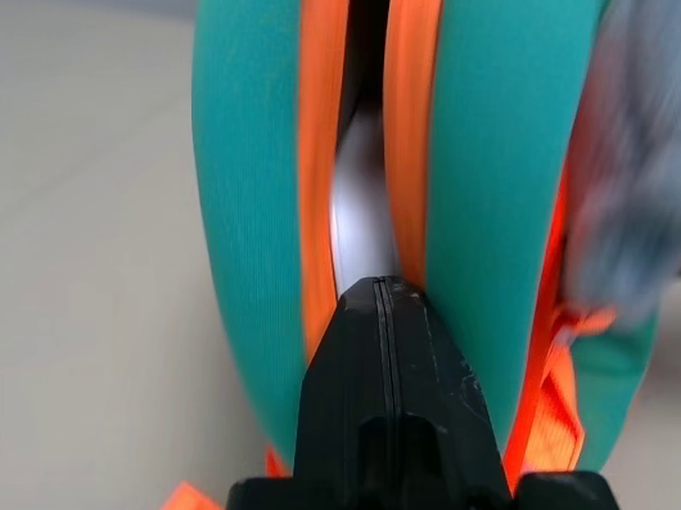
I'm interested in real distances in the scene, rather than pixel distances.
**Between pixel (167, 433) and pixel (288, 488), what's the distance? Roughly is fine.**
8 inches

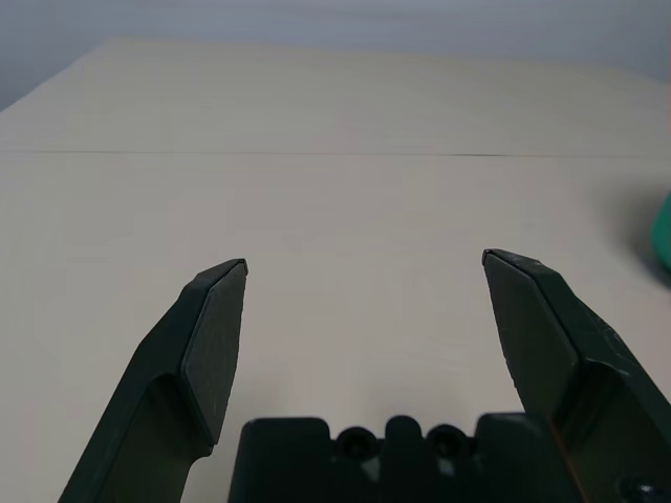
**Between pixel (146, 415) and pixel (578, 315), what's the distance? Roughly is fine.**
3 inches

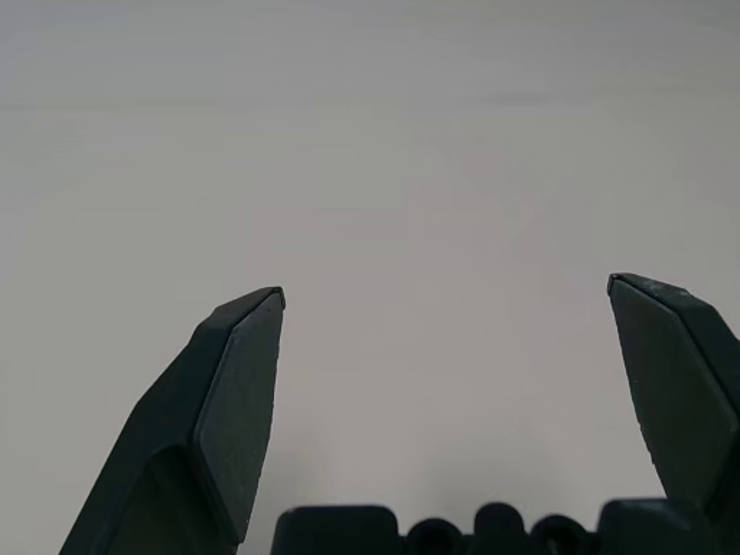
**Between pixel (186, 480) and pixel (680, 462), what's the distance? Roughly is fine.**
3 inches

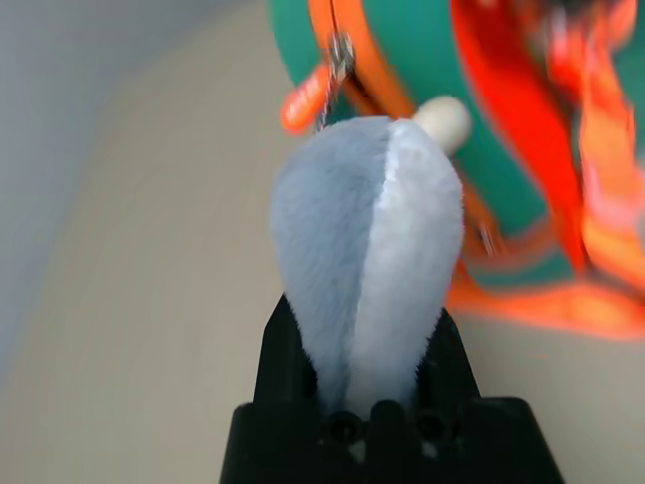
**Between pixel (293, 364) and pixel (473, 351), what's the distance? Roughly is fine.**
9 inches

